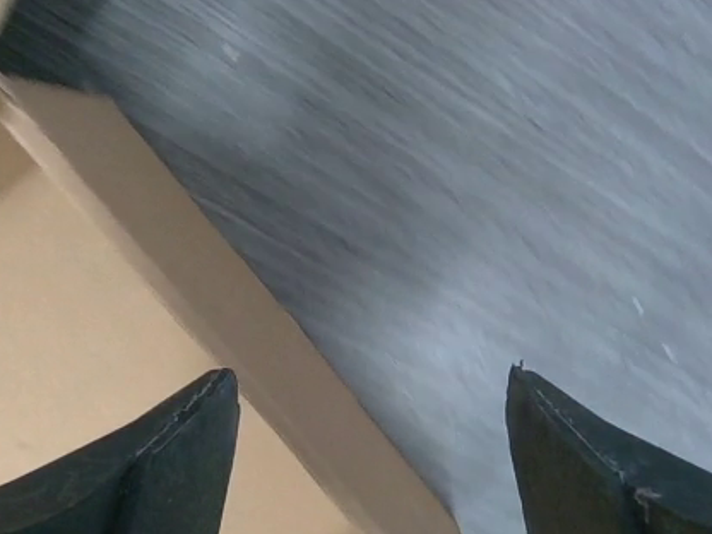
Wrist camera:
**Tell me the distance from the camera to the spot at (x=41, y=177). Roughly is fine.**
21 cm

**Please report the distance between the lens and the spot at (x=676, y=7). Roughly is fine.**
20 cm

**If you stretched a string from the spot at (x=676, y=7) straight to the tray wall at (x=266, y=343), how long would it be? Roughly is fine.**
16 cm

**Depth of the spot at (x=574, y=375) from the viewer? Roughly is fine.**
23 cm

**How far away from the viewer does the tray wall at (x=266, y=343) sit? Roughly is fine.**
18 cm

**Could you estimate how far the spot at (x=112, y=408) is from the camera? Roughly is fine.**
22 cm

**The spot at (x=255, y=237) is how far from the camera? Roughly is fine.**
21 cm

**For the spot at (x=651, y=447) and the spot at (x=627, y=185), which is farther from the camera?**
the spot at (x=627, y=185)

